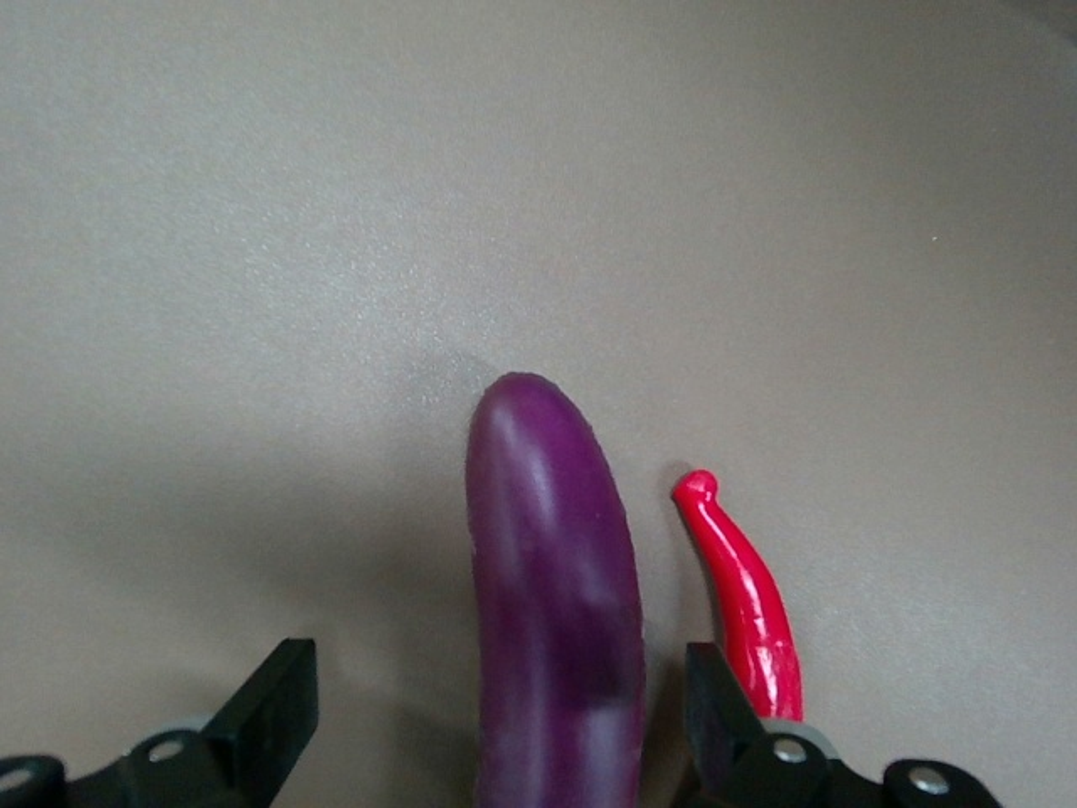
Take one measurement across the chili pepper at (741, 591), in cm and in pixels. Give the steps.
True size ≈ 7.1 cm
Edges: (701, 470), (783, 717)
Size in pixels = √((783 - 701)² + (717 - 470)²) = 260 px
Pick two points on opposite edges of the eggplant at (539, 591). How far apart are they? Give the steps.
True size ≈ 3.9 cm
Edges: (476, 593), (639, 588)
Size in pixels = √((639 - 476)² + (593 - 588)²) = 163 px
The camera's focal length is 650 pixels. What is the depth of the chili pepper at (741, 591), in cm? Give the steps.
Distance from the camera = focal length × true size / size in pixels = 650 × 7.1 / 260 = 17.8 cm
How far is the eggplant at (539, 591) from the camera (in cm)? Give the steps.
Distance from the camera = focal length × true size / size in pixels = 650 × 3.9 / 163 = 15.6 cm
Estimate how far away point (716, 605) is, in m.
0.192
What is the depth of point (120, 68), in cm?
15.9
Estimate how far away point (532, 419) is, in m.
0.151
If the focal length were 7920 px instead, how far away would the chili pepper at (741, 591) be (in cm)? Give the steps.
Distance from the camera = focal length × true size / size in pixels = 7920 × 7.1 / 260 = 216.3 cm
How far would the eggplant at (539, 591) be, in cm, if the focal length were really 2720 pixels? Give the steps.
Distance from the camera = focal length × true size / size in pixels = 2720 × 3.9 / 163 = 65.1 cm
